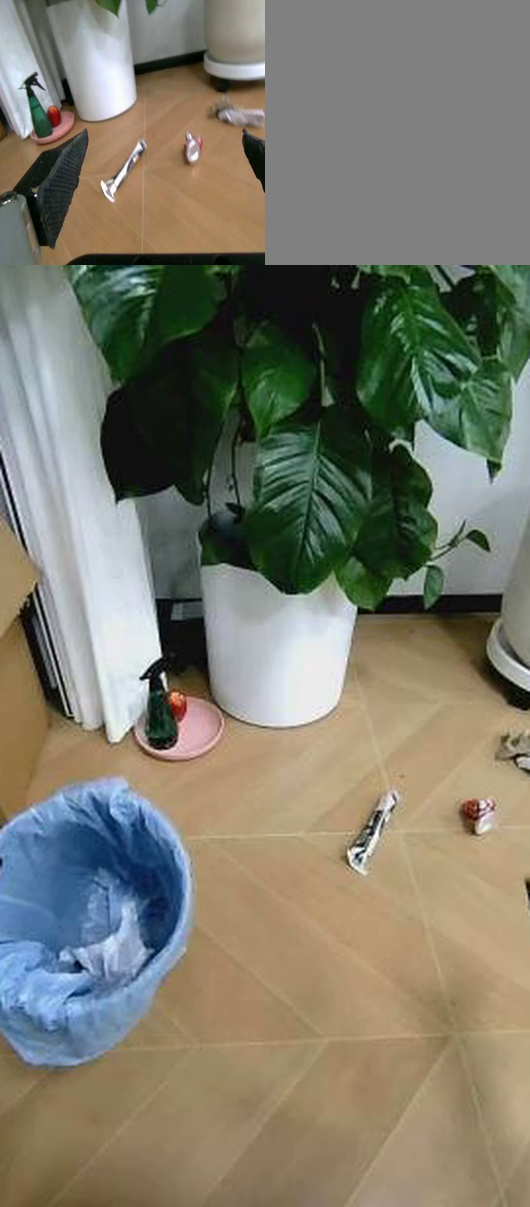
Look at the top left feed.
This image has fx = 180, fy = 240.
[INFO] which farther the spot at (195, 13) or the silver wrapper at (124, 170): spot at (195, 13)
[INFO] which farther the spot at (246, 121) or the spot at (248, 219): spot at (246, 121)
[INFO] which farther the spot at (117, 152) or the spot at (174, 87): spot at (174, 87)
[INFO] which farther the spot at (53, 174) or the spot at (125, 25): spot at (125, 25)
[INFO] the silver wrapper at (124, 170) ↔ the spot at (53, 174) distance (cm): 52
